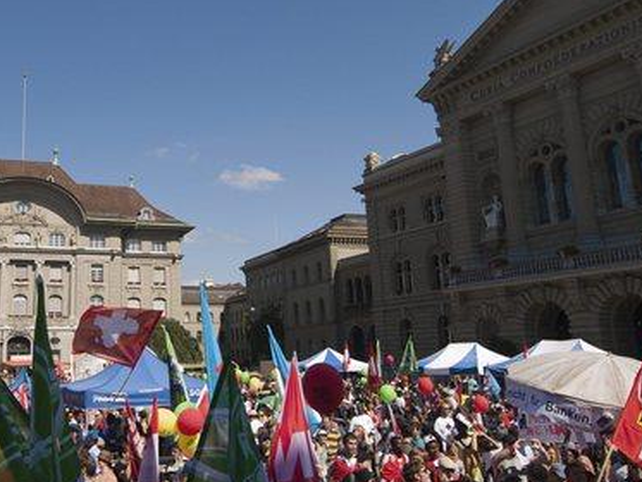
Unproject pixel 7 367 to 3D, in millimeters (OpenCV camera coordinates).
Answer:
(-13248, 5375, 29598)

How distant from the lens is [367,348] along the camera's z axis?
186ft

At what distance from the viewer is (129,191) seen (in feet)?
225

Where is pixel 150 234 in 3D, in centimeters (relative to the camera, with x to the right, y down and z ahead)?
(-1528, -51, 6373)

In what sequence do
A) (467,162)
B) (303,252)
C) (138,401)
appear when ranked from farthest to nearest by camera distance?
(303,252) → (467,162) → (138,401)

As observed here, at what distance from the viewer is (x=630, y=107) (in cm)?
3476

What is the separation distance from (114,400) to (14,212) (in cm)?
4799

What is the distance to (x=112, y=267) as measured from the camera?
203 feet

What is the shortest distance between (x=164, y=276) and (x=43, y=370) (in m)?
62.1

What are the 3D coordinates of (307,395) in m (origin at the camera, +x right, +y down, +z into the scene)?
(-0.31, 2.13, 10.76)

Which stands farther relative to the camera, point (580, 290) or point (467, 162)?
point (467, 162)

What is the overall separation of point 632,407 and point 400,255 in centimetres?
4029

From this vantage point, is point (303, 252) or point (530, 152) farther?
point (303, 252)

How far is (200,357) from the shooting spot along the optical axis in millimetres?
54899

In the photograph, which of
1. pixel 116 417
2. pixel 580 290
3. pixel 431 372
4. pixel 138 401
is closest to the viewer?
pixel 138 401

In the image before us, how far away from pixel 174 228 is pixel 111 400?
48826 millimetres

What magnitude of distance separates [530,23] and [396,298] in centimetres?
1901

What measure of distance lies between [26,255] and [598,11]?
44764 mm

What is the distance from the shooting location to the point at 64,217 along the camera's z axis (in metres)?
60.6

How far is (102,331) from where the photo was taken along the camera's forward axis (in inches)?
476

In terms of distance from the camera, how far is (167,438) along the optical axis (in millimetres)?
17032

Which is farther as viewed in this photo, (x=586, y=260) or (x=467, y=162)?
(x=467, y=162)

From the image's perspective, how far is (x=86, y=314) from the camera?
497 inches
